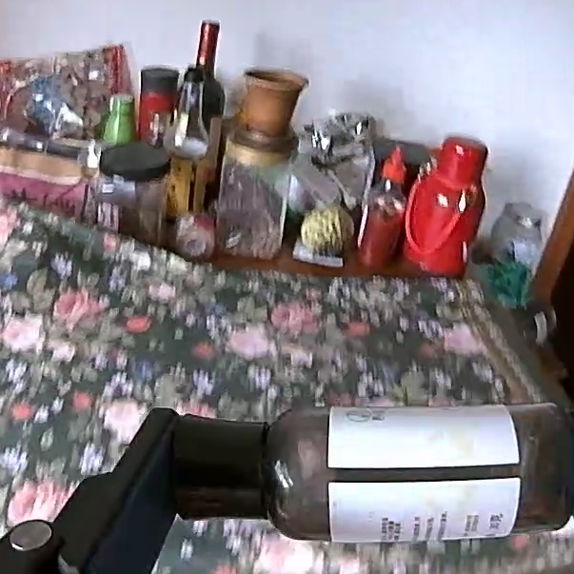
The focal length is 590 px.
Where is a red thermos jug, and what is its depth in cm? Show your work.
Location: (445, 208)
Endpoints: (431, 273), (460, 137)
Size in the image = √((460 - 431)² + (273 - 137)²) = 139 px
Physical size ≈ 19.2 cm
Distance = focal length · physical size / size in the image = 590 · 19.2 / 139 = 81.5 cm
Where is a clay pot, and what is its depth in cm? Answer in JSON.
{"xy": [269, 101], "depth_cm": 70.4}
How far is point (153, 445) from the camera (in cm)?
9.7
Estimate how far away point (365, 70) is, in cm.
100.8
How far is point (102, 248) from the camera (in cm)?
64.5
